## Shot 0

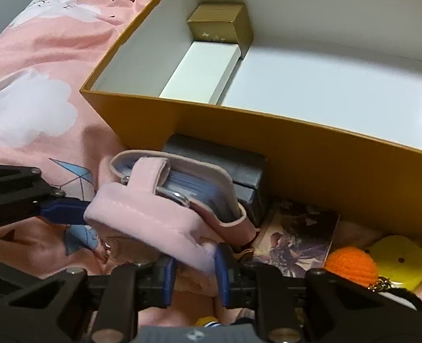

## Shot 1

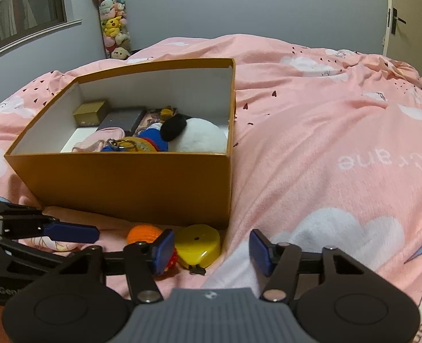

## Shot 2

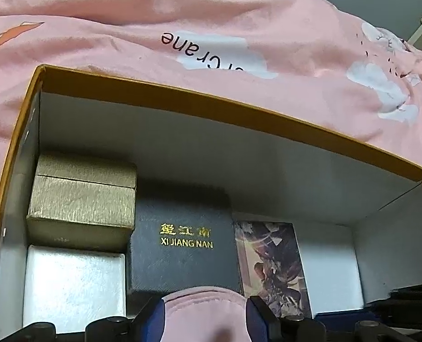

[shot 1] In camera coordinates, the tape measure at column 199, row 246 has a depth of 20.4 cm.
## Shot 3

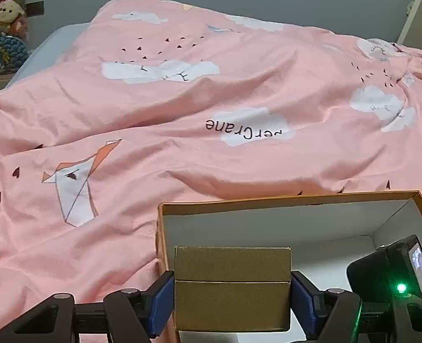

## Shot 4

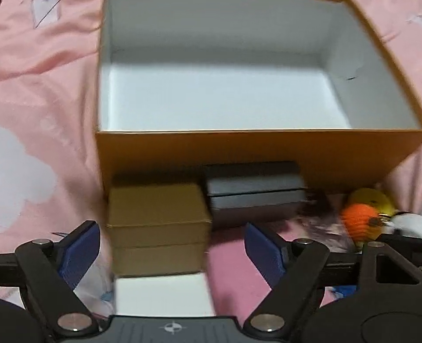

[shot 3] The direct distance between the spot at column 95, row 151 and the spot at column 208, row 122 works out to 18.6 cm.
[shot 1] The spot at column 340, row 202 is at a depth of 12.4 cm.
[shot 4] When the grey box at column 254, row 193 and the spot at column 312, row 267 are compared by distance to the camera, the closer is the spot at column 312, row 267.
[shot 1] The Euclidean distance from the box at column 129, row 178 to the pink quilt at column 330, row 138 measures 20.4 cm.
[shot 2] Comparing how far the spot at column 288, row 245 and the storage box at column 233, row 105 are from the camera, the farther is the spot at column 288, row 245.
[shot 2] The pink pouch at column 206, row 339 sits 16.3 cm from the camera.
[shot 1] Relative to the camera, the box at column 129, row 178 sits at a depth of 19.0 cm.
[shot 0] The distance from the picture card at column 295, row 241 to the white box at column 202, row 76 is 19.8 cm.
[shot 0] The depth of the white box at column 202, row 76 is 31.6 cm.
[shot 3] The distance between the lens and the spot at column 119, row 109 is 43.7 cm.
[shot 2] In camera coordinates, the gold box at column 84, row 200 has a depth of 17.2 cm.
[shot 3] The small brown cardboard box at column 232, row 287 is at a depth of 13.4 cm.
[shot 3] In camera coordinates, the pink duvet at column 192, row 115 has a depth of 49.4 cm.
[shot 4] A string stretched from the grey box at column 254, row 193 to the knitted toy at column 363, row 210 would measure 12.4 cm.
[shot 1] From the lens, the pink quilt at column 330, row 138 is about 19.8 cm away.
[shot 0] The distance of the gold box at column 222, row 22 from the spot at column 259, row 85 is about 8.3 cm.
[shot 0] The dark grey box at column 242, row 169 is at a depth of 19.4 cm.
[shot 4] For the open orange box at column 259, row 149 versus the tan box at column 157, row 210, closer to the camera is the tan box.
